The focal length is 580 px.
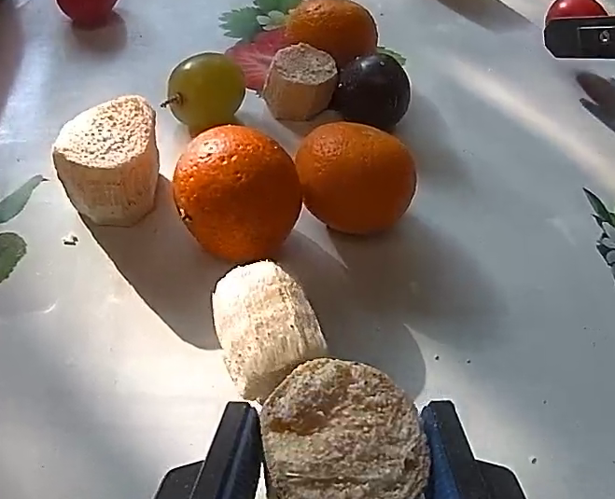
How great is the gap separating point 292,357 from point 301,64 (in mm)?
115

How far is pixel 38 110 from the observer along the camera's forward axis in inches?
7.74

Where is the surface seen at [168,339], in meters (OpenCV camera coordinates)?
(-0.037, 0.024, 0.149)

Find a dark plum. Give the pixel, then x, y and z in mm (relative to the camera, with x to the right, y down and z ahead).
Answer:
(371, 92), at (22, -54, 193)

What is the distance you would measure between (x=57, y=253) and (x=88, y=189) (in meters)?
0.024

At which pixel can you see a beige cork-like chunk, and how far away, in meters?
[343, 442], 0.103 meters

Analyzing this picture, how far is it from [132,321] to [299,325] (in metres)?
0.050

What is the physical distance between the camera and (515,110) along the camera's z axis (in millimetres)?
227

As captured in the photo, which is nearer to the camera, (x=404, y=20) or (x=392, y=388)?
(x=392, y=388)

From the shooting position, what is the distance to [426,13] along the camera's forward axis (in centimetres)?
26.6

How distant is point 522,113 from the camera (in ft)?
0.742

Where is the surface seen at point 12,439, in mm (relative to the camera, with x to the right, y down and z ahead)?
(-75, 47, 126)

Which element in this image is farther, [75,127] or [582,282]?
[582,282]

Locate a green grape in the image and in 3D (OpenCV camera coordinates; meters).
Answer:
(205, 90), at (-0.034, -0.053, 0.183)

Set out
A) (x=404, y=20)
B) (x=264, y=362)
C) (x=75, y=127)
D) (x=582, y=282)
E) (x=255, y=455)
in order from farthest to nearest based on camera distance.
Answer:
1. (x=404, y=20)
2. (x=582, y=282)
3. (x=75, y=127)
4. (x=264, y=362)
5. (x=255, y=455)

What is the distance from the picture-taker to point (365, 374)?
11.0 centimetres

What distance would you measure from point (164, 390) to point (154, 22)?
6.70 inches

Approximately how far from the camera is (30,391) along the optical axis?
0.442 ft

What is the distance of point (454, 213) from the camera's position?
0.187 metres

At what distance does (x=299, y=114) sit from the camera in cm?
20.2
